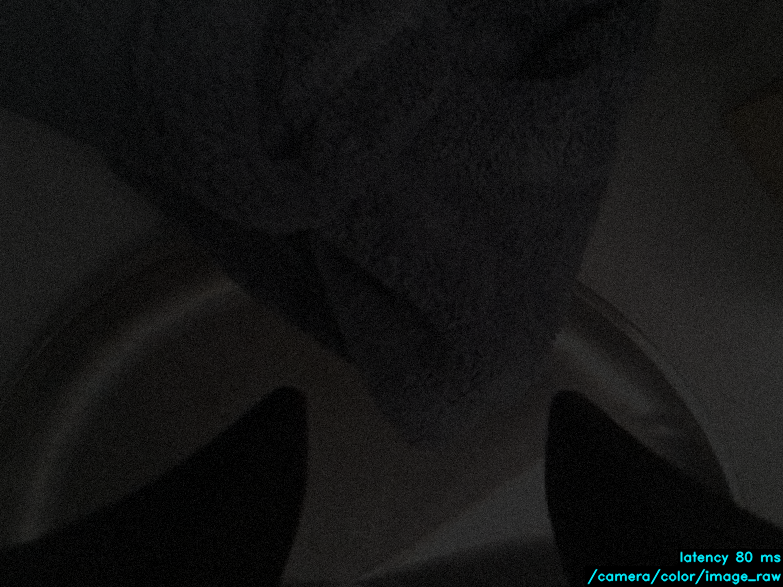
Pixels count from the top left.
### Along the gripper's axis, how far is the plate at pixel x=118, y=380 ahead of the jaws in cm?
9.5 centimeters

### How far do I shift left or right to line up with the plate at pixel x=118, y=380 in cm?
10.1 centimeters left

